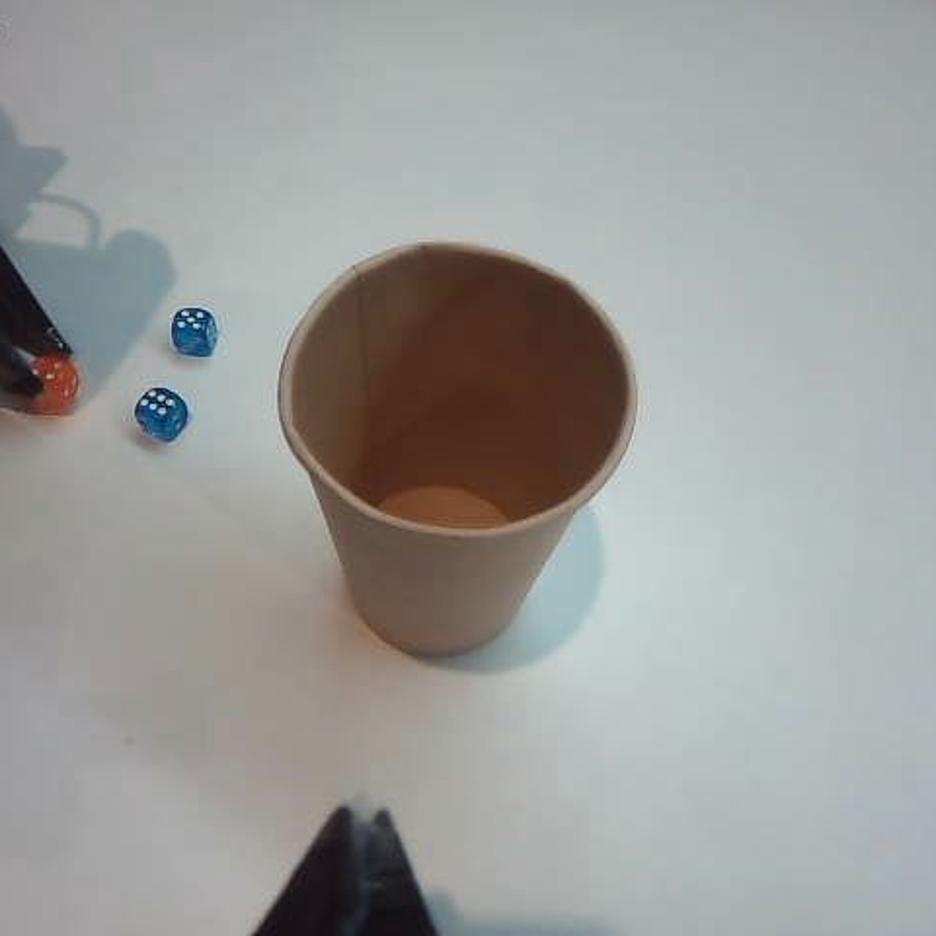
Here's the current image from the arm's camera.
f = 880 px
The off-center distance of the paper cup at pixel (x=457, y=390) from the gripper centerline is 1 cm right.
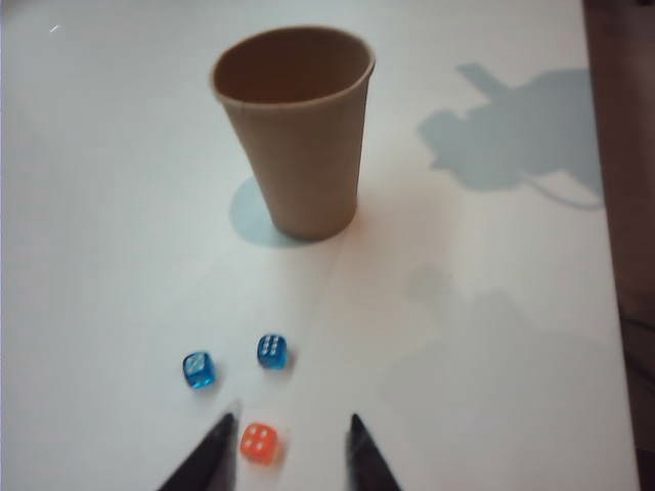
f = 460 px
The off-center distance of the orange dice at pixel (x=258, y=440) from the gripper centerline is 2 cm left.
